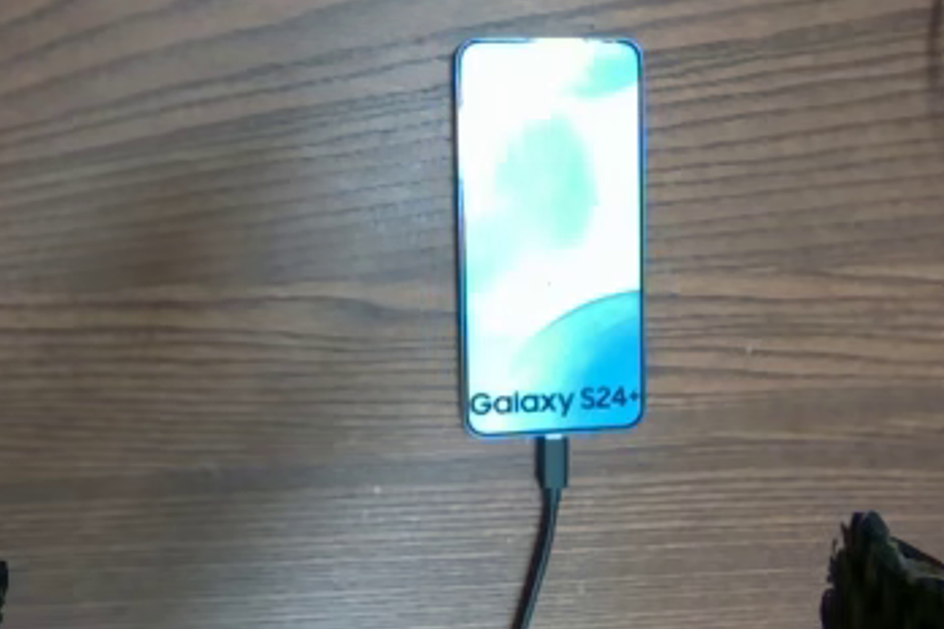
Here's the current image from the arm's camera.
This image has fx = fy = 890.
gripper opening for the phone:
2.9in
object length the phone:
6.2in
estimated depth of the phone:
13.6in
